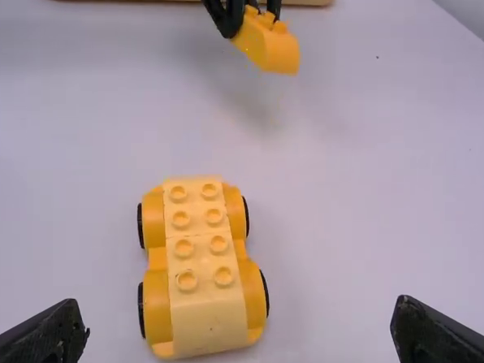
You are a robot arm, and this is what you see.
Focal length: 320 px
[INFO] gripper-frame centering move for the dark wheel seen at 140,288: Left 46 mm / down 31 mm.
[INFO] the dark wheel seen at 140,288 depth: 151 mm.
